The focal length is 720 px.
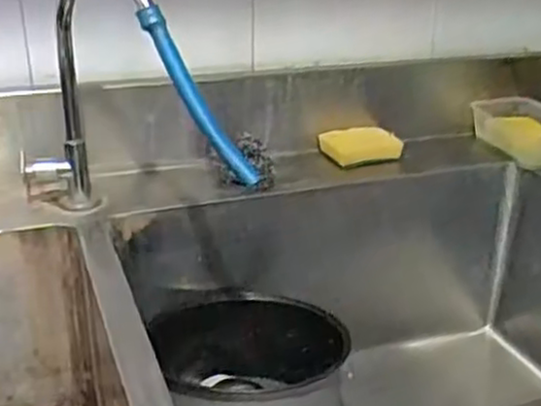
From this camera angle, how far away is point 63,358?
3.050ft

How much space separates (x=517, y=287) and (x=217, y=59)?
1.889ft

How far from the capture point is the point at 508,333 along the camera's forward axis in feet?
3.76

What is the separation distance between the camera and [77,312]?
35.14 inches

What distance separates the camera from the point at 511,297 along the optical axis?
1.12 m

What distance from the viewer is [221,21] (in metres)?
1.04

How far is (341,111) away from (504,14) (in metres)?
0.46

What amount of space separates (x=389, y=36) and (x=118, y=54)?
0.42 meters

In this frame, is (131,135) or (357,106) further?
(357,106)

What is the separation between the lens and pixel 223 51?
1054 millimetres

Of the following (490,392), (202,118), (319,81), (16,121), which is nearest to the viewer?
(202,118)

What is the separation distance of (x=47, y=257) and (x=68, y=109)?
17.3cm

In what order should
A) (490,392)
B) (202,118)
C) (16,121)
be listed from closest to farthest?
1. (202,118)
2. (16,121)
3. (490,392)

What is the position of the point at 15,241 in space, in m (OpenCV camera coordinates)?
(-0.292, 0.044, 0.846)

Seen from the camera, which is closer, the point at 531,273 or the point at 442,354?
the point at 531,273

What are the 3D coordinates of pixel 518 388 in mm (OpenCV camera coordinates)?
(396, 296, 1131)

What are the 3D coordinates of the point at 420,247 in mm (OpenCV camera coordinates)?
(256, 75, 1221)

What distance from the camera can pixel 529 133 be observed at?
1084 millimetres

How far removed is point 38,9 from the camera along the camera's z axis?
92.1 cm

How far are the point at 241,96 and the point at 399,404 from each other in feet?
2.12

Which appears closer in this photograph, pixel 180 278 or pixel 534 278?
pixel 180 278

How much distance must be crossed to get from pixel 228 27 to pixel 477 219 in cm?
48.4

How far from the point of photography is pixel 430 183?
117.2 centimetres
